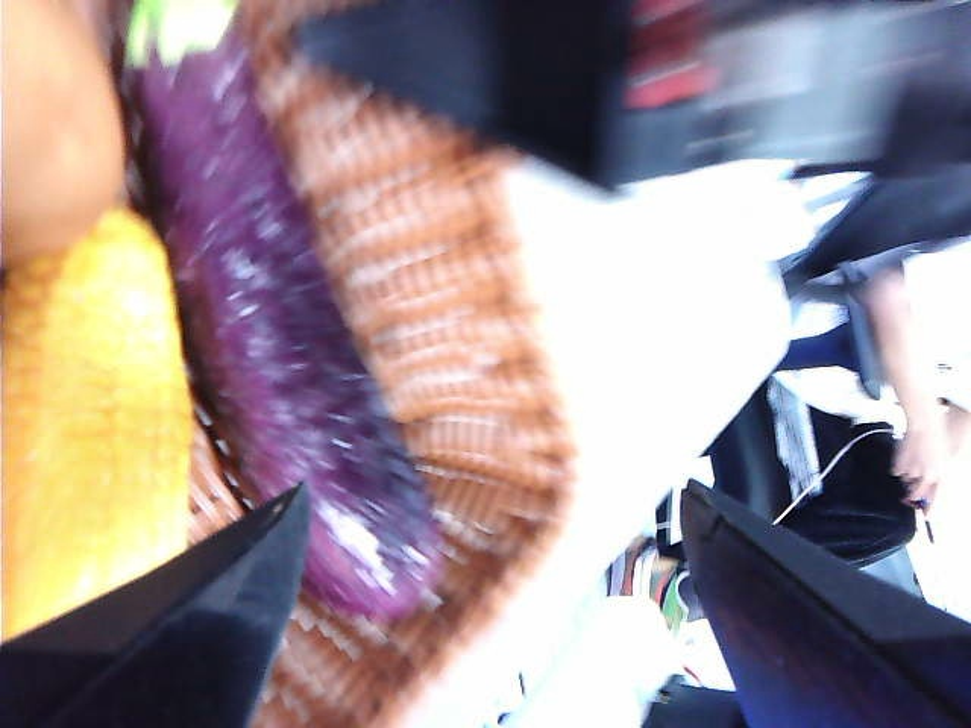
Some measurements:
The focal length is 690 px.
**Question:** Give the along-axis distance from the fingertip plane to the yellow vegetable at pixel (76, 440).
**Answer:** 3.9 cm

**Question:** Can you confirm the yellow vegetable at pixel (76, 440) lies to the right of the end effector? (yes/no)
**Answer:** No

